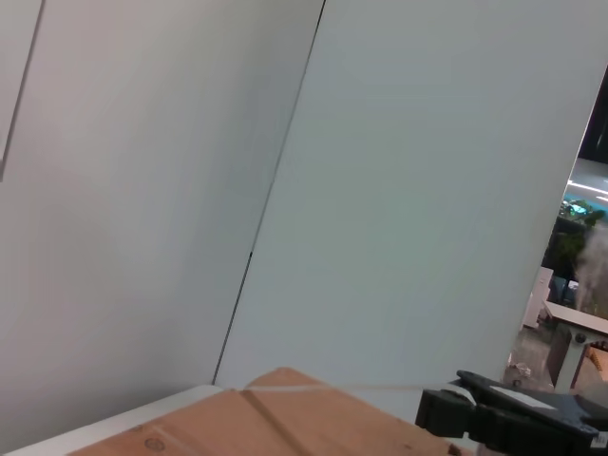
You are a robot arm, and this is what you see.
Operator: Tell me how far into the scene the spot at (179, 223) sits, measured from the camera.
Robot: Looks like 76.7 centimeters.
Operator: From where this photo was taken, how far away is the pale panelled wall at pixel (380, 190)?
Robot: Around 80.0 centimeters.
Operator: Estimate depth: the spot at (58, 406).
Robot: Its depth is about 71.0 centimeters.
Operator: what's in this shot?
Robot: A tilted view of pale wall panels with a brown wood-like surface below, a black device at the bottom right and part of a room visible at the right edge.
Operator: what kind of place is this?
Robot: Indoors, beside plain panels
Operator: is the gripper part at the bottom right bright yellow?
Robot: No, the part at the bottom right is black.
